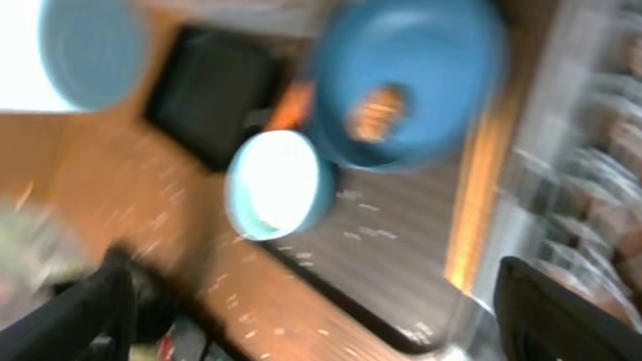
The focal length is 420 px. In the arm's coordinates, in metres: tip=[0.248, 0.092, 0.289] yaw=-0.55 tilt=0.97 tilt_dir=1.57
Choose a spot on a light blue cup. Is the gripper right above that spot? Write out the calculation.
Light blue cup: at (280, 179)
Where the gripper would land: (555, 295)
Offset right in the image ≈ -0.265 m
Offset up in the image ≈ 0.126 m
Image right, in the arm's axes = (cos(yaw), sin(yaw)) = (cos(-0.55), sin(-0.55)) = (0.853, -0.523)
Image up, in the arm's axes = (-sin(yaw), cos(yaw)) = (0.523, 0.853)
Move = offset right × image right + offset up × image up = -0.265 × (0.853, -0.523) + 0.126 × (0.523, 0.853) = (-0.160, 0.246) m
Goal = tip + move = (0.248, 0.092) + (-0.160, 0.246) = (0.088, 0.338) m
Distance to move = √((-0.160)² + 0.246²) = 0.293 m
Lined up (within 0.02 m)? 0.293 ≥ 0.02, so no
